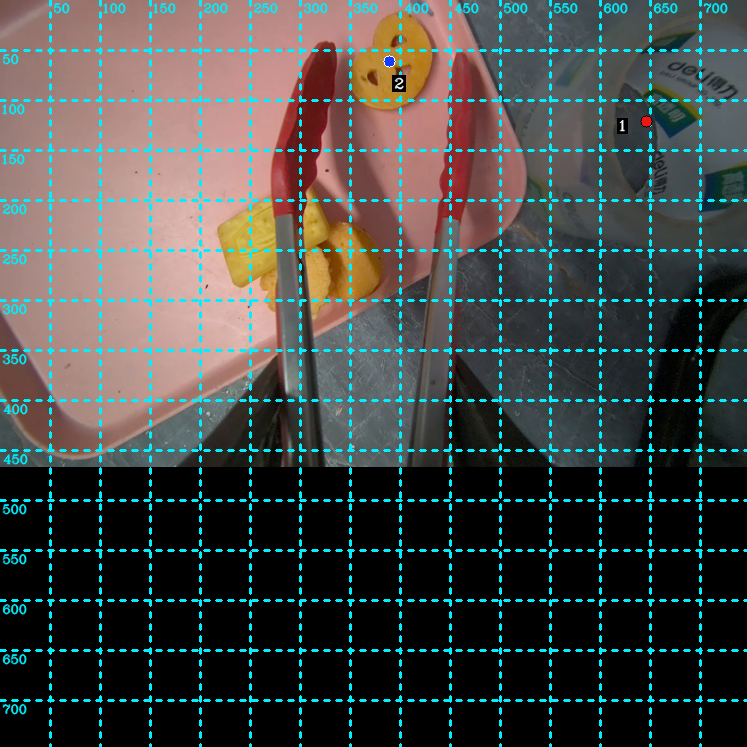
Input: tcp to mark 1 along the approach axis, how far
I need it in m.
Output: Approximately 0.104 m.
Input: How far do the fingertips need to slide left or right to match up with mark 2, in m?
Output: Right: 0.010 m.
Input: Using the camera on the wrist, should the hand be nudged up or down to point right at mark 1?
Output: Up.
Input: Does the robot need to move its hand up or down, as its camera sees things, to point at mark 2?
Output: Up.
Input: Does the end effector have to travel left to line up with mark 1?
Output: No.
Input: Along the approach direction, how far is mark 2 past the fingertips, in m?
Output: Approximately 0.099 m.
